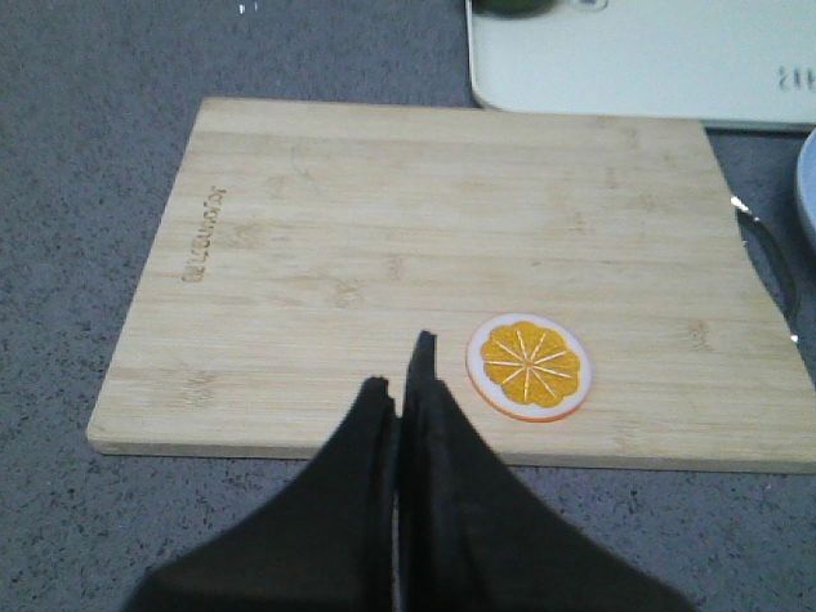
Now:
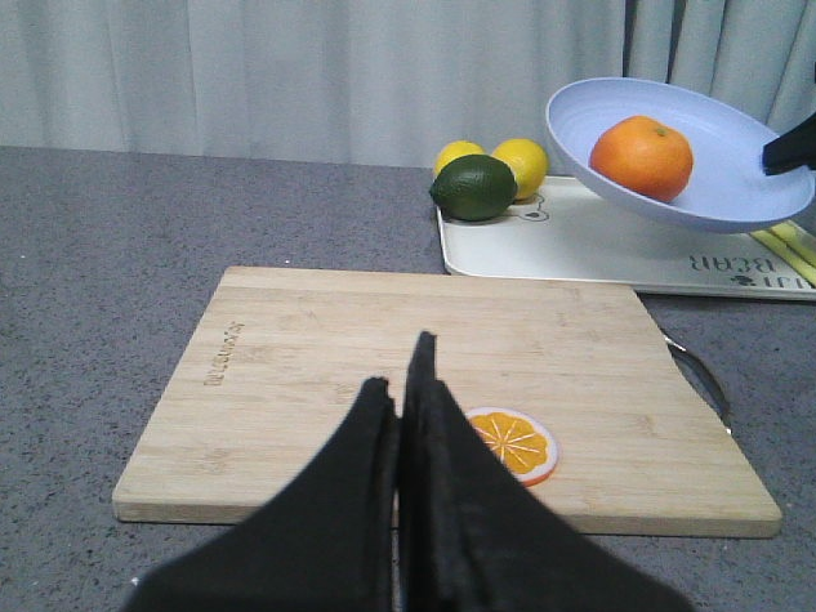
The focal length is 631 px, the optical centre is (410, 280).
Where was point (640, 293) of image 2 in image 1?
[711, 130]
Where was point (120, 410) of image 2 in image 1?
[92, 305]
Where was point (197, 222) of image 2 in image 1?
[166, 20]
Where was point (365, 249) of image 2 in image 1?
[373, 61]
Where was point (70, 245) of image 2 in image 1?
[16, 60]
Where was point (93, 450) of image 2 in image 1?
[65, 360]
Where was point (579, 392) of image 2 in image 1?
[623, 287]
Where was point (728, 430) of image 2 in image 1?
[795, 340]
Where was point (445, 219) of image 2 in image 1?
[475, 10]
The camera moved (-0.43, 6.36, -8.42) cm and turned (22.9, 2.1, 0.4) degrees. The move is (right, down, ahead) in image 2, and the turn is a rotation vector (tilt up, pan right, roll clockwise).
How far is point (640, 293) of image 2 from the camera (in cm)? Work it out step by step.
Match in image 1: (711, 130)
Lens distortion: small
Without the rotation = (711, 130) rotated by (-22.9, -2.1, -0.4) degrees = (679, 384)
Shift in y = 384 − 293 = 91 px
Pixels from centre = 384 − 280 = 104 px
Depth = (focal length × move down − pixels from centre × move ahead) ÷ shift = (631 × 6.36 − 104 × (-8.42)) ÷ 91 = (4013.16 − (-875.68)) ÷ 91 = 4888.84 ÷ 91 = 53.7 cm
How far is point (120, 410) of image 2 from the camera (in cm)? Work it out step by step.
Match in image 1: (92, 305)
Lens distortion: small
Without the rotation = (92, 305) rotated by (-22.9, -2.1, -0.4) degrees = (27, 583)
Shift in y = 583 − 410 = 173 px
Pixels from centre = 583 − 280 = 303 px
Depth = (focal length × move down − pixels from centre × move ahead) ÷ shift = (631 × 6.36 − 303 × (-8.42)) ÷ 173 = (4013.16 − (-2551.26)) ÷ 173 = 6564.42 ÷ 173 = 37.9 cm
